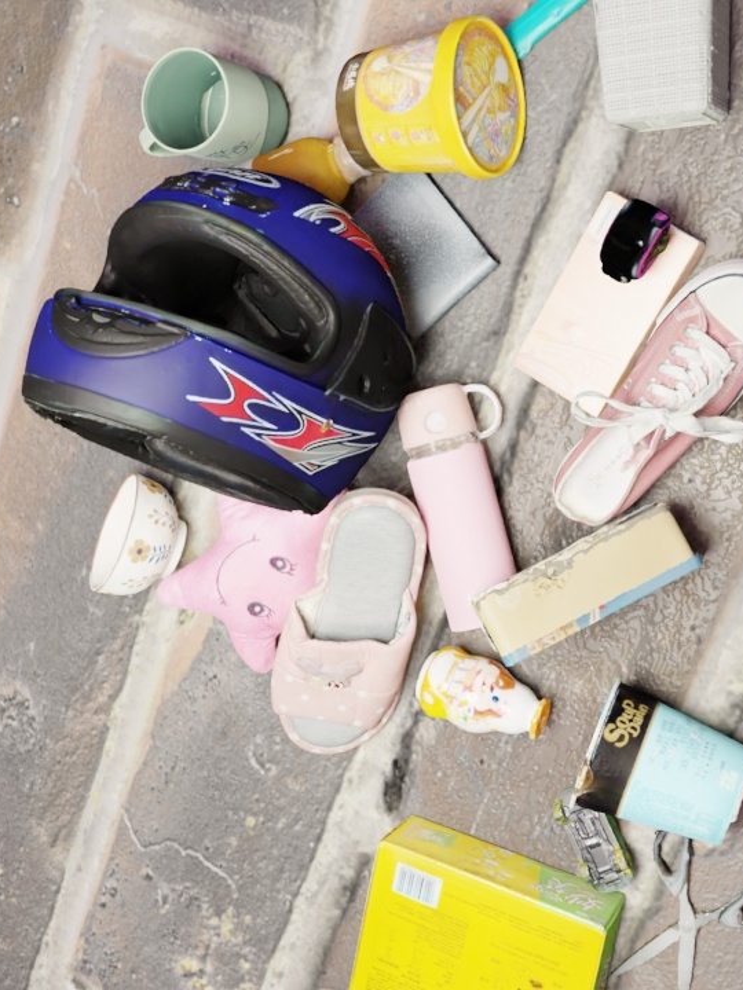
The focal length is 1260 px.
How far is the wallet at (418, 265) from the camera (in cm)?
105.3
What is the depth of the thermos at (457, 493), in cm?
104.0
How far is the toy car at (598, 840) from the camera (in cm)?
104.4
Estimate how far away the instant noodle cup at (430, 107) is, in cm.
98.6
